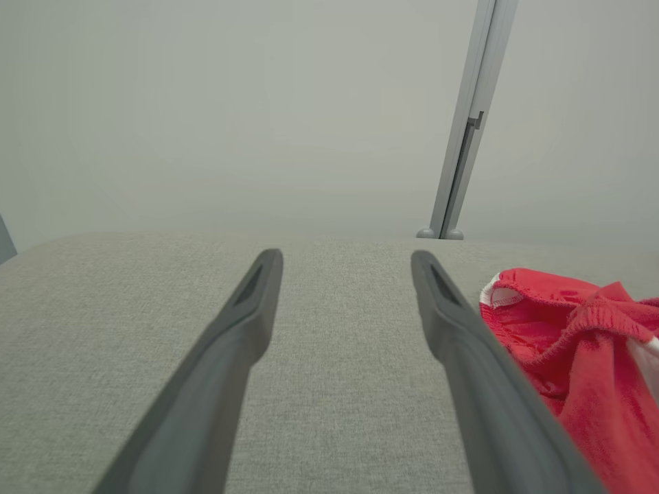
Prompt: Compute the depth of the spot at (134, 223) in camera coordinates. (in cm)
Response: Along the camera's viewing axis, the spot at (134, 223) is 76.1 cm out.

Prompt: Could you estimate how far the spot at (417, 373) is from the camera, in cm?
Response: From the lens, the spot at (417, 373) is about 24.7 cm away.

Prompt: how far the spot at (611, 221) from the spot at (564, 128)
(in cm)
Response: The real-world distance between the spot at (611, 221) and the spot at (564, 128) is approximately 28.0 cm.

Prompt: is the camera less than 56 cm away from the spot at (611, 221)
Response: No

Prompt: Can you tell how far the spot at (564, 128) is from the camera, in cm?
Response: Relative to the camera, the spot at (564, 128) sits at a depth of 63.1 cm.

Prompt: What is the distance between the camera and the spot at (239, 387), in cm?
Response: In this image, the depth of the spot at (239, 387) is roughly 7.4 cm.

